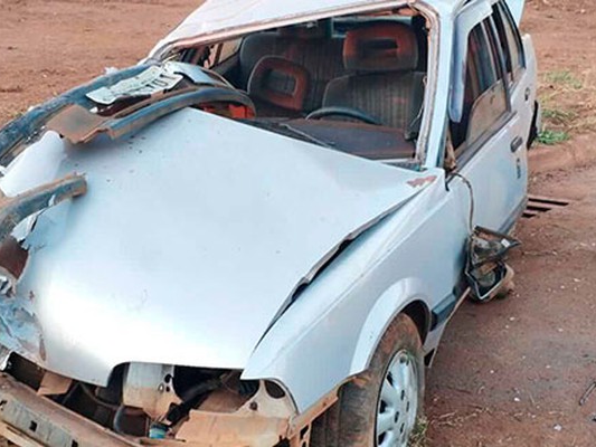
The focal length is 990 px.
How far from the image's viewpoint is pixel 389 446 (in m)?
3.60

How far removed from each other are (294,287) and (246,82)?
7.35ft

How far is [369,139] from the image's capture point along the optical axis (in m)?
4.28

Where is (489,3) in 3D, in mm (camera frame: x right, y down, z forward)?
(980, -1127, 5057)

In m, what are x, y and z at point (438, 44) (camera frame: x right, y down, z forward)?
(0.62, -0.79, 4.33)

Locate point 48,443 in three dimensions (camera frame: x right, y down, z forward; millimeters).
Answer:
(-758, 668, 3011)

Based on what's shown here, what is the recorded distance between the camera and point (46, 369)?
3.16 meters

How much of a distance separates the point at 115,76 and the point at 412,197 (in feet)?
4.51

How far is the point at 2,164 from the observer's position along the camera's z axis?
12.5 ft

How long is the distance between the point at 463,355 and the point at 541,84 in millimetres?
5647

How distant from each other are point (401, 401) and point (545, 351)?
58.1 inches

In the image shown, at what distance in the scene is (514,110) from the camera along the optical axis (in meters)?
5.27

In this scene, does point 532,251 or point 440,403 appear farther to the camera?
point 532,251

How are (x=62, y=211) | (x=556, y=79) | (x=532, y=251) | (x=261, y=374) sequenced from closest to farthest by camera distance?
(x=261, y=374), (x=62, y=211), (x=532, y=251), (x=556, y=79)

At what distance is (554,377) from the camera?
4.63m

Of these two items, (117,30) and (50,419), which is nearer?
(50,419)

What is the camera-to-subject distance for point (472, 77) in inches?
187

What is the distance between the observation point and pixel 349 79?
4.92m

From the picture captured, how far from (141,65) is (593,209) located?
3.68 meters

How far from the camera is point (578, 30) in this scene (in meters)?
13.1

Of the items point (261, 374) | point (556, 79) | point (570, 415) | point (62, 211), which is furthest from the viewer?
point (556, 79)

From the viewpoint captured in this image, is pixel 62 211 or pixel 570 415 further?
pixel 570 415

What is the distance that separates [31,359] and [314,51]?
8.63ft
